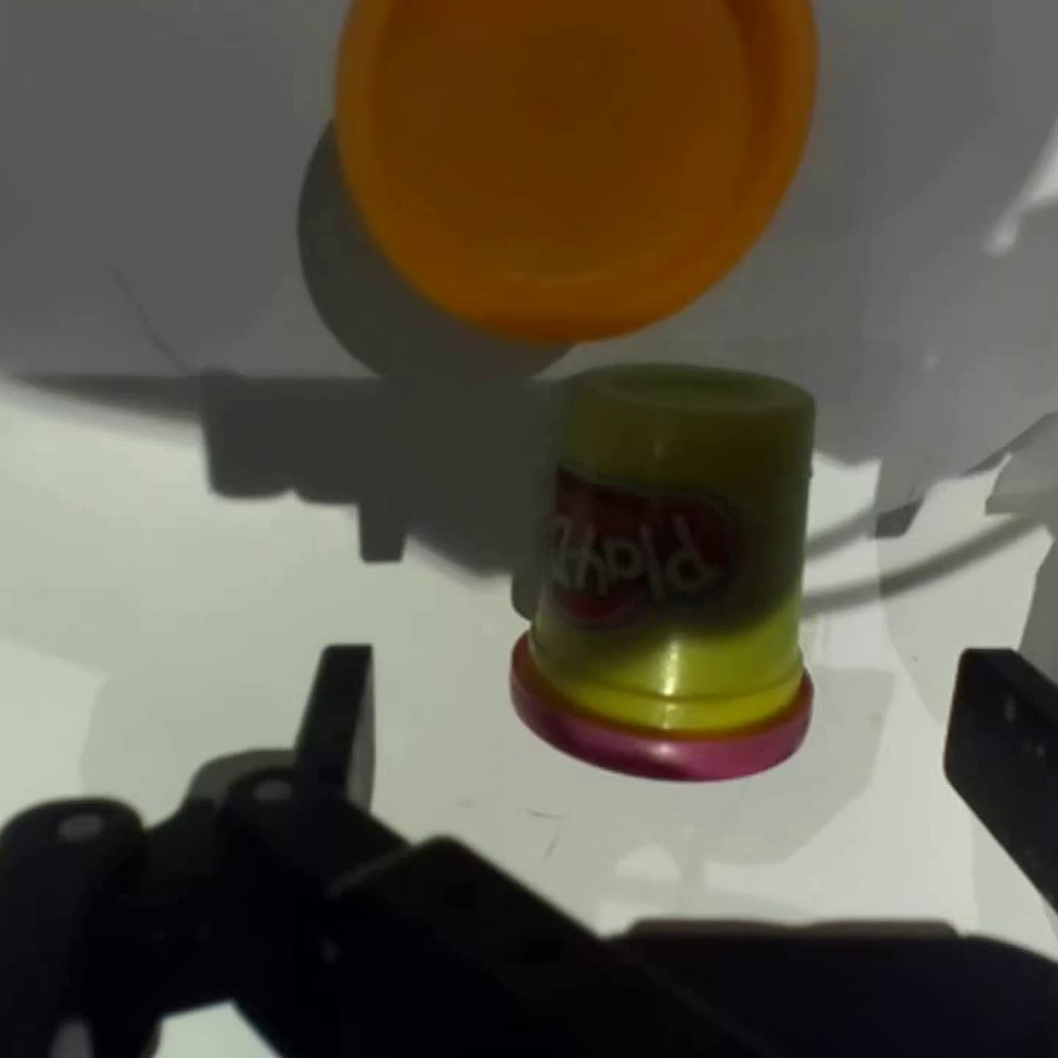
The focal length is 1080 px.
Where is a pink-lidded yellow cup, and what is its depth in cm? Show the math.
Pixel: (657, 666)
Endpoints: (545, 570), (800, 574)
Apparent span = √((800 - 545)² + (574 - 570)²) = 255 px
Actual span ≈ 3.9 cm
Depth = focal length · actual span / apparent span = 1080 · 3.9 / 255 = 16.5 cm
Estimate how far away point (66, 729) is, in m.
0.208
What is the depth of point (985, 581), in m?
0.213
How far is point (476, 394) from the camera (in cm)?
18.4
